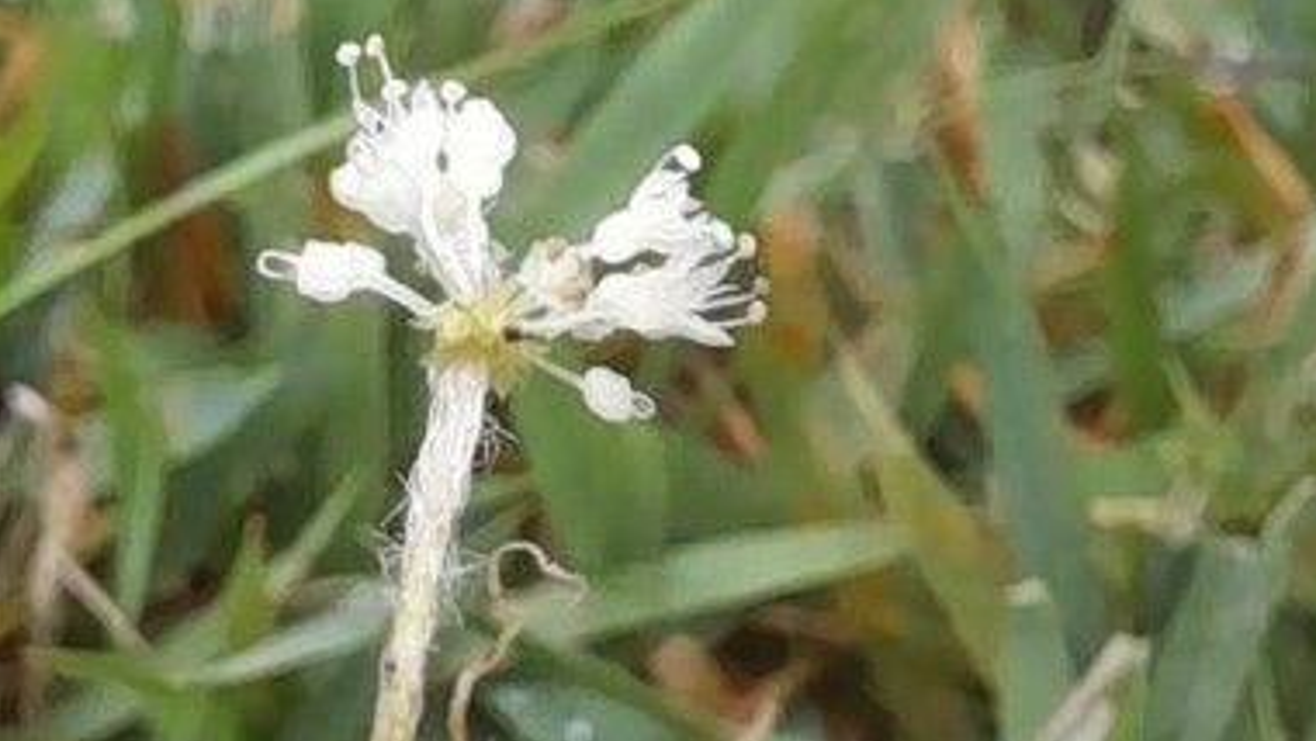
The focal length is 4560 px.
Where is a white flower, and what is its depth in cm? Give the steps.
Pixel: (552, 282)
Opposite edges: (334, 174), (753, 323)
Size in pixels = sqrt((753 - 334)^2 + (323 - 174)^2) = 445 px
Actual size: about 1.8 cm
Depth = focal length * actual size / size in pixels = 4560 * 1.8 / 445 = 18.4 cm
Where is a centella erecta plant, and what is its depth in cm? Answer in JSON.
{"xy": [469, 358], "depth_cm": 18.0}
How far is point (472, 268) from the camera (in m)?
0.18
